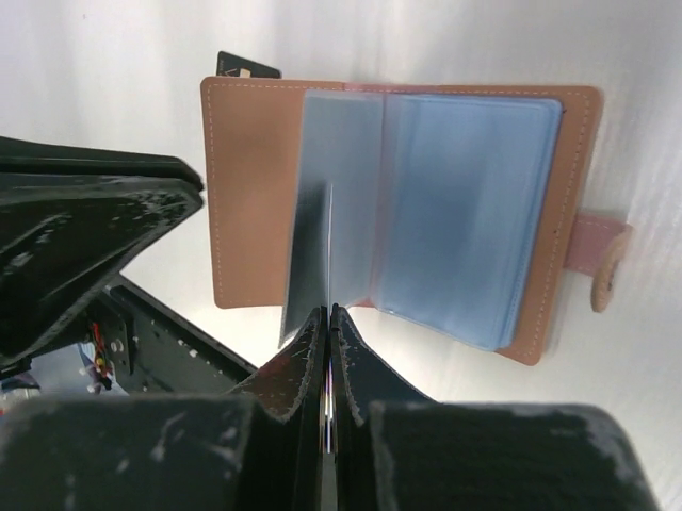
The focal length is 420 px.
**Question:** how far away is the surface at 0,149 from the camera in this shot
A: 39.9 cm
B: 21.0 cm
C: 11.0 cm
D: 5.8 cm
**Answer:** C

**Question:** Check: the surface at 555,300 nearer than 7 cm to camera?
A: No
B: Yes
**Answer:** A

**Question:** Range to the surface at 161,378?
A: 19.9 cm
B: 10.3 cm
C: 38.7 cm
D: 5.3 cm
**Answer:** C

